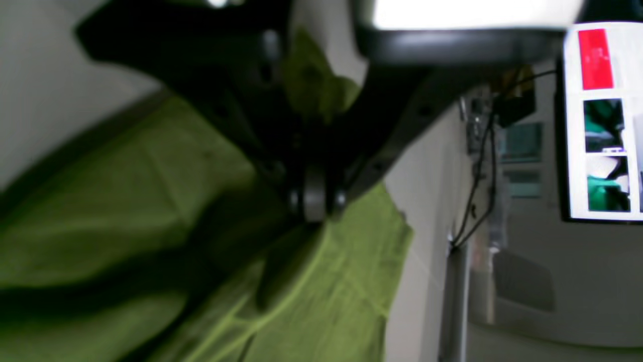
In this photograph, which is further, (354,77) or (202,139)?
(354,77)

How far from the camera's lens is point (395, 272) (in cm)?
27.5

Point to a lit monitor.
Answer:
[603,121]

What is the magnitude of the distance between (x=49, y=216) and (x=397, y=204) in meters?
0.286

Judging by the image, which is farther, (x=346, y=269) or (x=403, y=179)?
(x=403, y=179)

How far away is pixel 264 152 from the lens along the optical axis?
8.0 cm

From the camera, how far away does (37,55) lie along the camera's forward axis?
7.6 cm

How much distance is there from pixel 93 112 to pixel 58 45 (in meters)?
0.022

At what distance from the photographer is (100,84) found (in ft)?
0.293

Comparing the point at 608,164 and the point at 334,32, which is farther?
the point at 608,164

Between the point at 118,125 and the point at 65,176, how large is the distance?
0.022 meters

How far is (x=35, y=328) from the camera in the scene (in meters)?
0.070

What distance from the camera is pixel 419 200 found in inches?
14.92

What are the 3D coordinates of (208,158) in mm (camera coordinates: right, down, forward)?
(-50, -9, 114)

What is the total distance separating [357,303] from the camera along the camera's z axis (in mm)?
216

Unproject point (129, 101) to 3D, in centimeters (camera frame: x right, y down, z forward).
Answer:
(-6.7, -2.7, 9.5)

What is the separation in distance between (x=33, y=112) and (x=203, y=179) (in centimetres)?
5.3

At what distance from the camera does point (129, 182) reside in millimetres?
93
